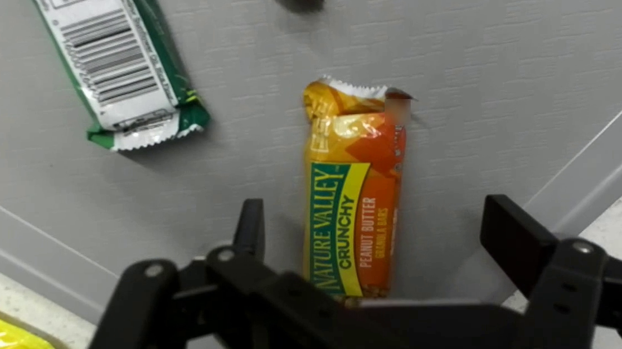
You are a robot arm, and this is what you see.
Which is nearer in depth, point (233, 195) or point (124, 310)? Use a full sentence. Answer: Looking at point (233, 195) and point (124, 310), what sits nearer the lens is point (124, 310).
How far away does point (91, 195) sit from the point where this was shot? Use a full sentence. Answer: The z-distance from the camera to point (91, 195) is 19.7 cm.
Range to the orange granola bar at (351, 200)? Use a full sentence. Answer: The depth of the orange granola bar at (351, 200) is 17.6 cm.
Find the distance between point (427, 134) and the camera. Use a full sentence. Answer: In camera coordinates, point (427, 134) has a depth of 19.3 cm.
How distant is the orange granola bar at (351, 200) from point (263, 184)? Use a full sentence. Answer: Going straight from point (263, 184) to the orange granola bar at (351, 200) covers 4.7 cm.
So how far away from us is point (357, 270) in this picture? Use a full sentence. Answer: By my estimate, point (357, 270) is 18.7 cm from the camera.
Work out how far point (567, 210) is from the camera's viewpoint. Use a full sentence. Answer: The distance between the camera and point (567, 210) comes out to 19.5 cm.
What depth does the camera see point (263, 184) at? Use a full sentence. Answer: Point (263, 184) appears at a camera distance of 19.8 cm.
